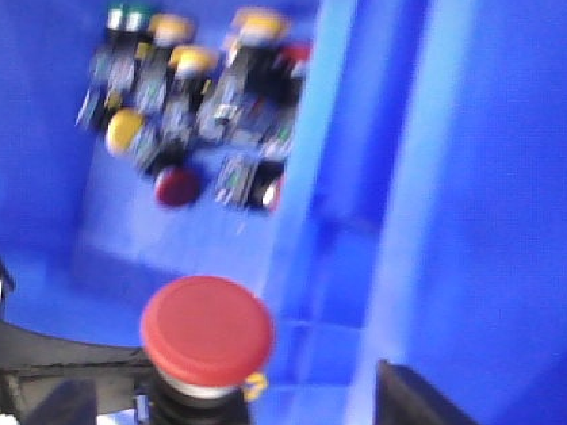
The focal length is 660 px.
Question: Which one's further back, point (351, 276) or point (80, 177)?
Answer: point (80, 177)

Question: the depth at point (560, 288)? Give it in inches. Just the number.
Answer: 11.2

Question: Quick one: point (133, 31) or point (546, 379), which is farther out from the camera?
Answer: point (133, 31)

Question: Checking: how far is point (186, 95) from my camera right now? Give it in inches. Just the number.
Answer: 20.4

Question: Less than 9 inches from the camera: is that where point (145, 43) is?
Answer: no

Question: How far from point (80, 177) is point (186, 95)? Give it in inches. Just the number.
Answer: 7.4

Question: In three-dimensional space, how far apart are point (546, 379) and point (145, 43)? Give it in inches. Just the number.
Answer: 16.8

